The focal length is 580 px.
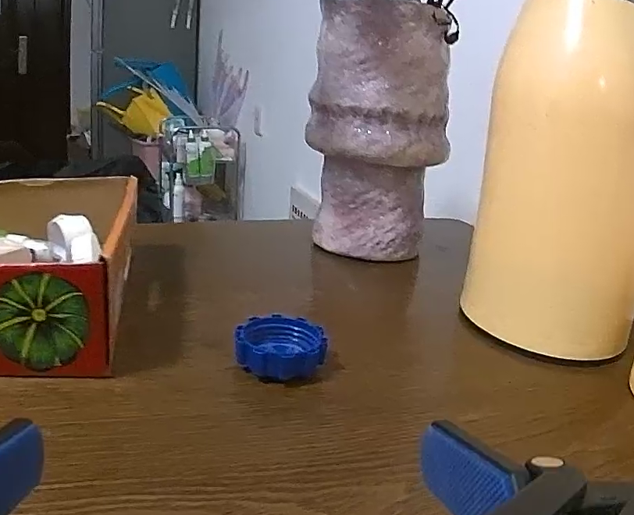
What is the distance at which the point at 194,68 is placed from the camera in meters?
2.837

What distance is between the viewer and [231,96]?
2.156 meters

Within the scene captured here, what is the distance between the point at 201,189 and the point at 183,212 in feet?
0.358

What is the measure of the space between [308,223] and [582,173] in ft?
1.151

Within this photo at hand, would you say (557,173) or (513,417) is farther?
(557,173)

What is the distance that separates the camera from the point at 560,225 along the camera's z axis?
35.3 centimetres

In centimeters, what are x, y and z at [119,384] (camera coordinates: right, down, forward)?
(-10.7, 6.9, 29.8)

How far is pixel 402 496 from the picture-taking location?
238mm

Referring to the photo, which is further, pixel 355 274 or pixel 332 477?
pixel 355 274

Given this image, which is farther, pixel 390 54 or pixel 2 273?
pixel 390 54

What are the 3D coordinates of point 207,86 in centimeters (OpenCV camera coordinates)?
(-48.8, -79.2, 256.5)

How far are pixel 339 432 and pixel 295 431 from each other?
2.2 centimetres

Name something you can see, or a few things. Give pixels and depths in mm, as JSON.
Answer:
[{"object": "cream thermos jug", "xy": [569, 162], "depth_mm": 341}]

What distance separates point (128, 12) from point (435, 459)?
116.72 inches

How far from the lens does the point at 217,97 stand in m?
2.384

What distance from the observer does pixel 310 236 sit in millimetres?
588

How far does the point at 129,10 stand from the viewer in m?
2.626

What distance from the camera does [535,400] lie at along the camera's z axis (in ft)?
1.063
